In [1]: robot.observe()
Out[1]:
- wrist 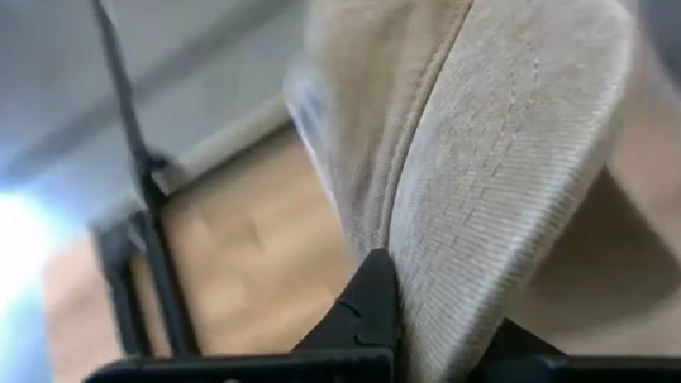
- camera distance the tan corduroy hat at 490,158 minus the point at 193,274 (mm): -368
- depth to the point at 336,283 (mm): 399
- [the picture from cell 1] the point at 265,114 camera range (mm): 484
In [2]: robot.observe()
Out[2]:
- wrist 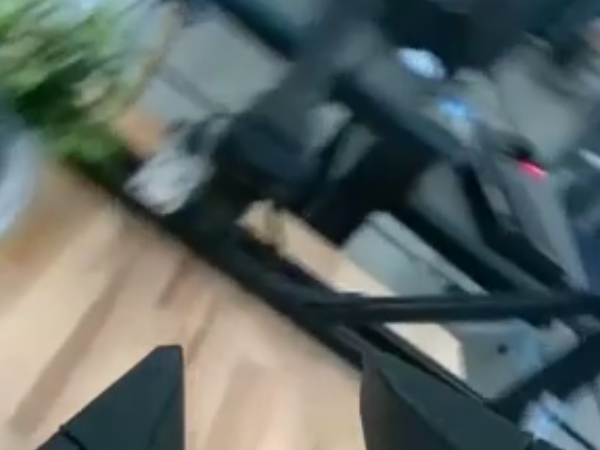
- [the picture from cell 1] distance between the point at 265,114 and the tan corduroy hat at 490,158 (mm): 424
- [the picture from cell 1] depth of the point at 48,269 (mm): 513
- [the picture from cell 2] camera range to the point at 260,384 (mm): 603
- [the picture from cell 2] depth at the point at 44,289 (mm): 507
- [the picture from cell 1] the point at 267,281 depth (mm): 423
